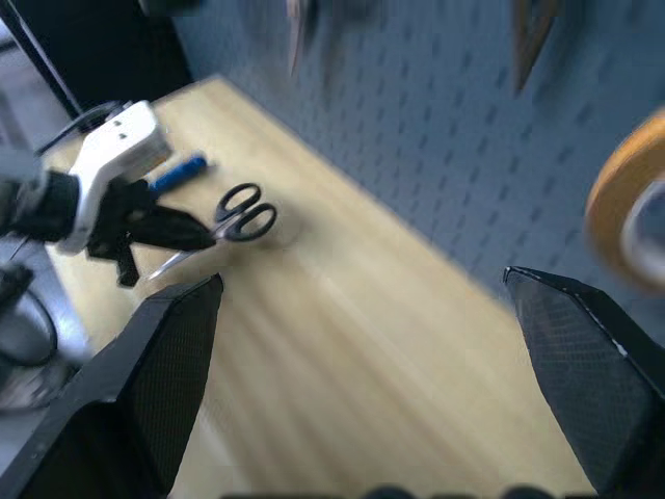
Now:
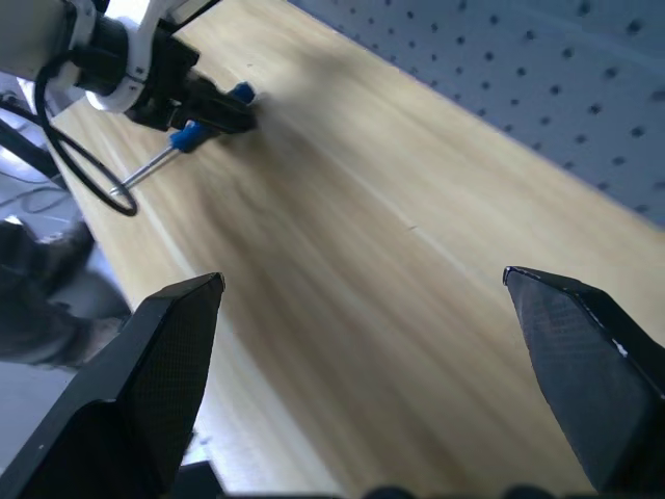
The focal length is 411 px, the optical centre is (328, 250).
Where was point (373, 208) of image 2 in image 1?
[289, 253]
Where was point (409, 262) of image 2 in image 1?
[311, 295]
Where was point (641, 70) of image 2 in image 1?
[453, 173]
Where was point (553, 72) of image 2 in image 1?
[411, 168]
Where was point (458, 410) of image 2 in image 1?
[335, 403]
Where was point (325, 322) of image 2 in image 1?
[242, 337]
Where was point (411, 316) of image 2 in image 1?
[308, 334]
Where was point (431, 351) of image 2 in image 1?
[320, 361]
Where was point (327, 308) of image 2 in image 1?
[245, 326]
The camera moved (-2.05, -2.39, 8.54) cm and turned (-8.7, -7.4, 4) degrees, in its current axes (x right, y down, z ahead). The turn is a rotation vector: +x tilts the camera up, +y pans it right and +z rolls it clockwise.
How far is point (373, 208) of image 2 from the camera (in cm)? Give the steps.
In image 1: (289, 253)
Lens distortion: small
Without the rotation = (289, 253) rotated by (8.7, 7.4, -4) degrees = (340, 191)
Parallax in x = 340 - 373 = -33 px
Pixels from centre = 340 - 328 = 12 px
Depth = (focal length · move right - pixels from centre · move ahead) / parallax = (411 · (-2.05) - 12 · 8.54) / (-33) = (-842.55 - 102.48) / (-33) = -945.03 / (-33) = 28.6 cm
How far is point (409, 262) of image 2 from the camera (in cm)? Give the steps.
In image 1: (311, 295)
Lens distortion: small
Without the rotation = (311, 295) rotated by (8.7, 7.4, -4) degrees = (365, 232)
Parallax in x = 365 - 409 = -44 px
Pixels from centre = 365 - 328 = 37 px
Depth = (focal length · move right - pixels from centre · move ahead) / parallax = (411 · (-2.05) - 37 · 8.54) / (-44) = (-842.55 - 315.98) / (-44) = -1158.53 / (-44) = 26.3 cm
